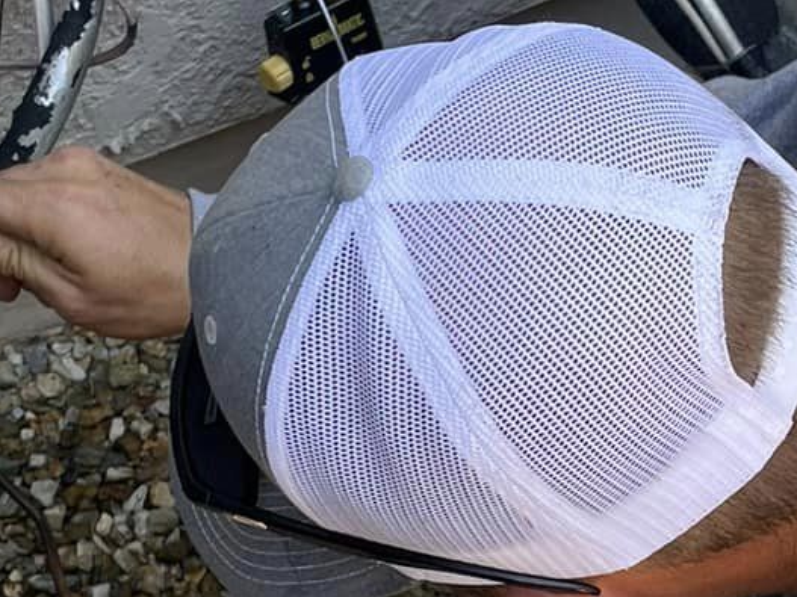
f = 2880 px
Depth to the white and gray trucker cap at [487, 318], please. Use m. 0.951 meters.
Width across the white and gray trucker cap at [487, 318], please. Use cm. 19.1 centimeters.
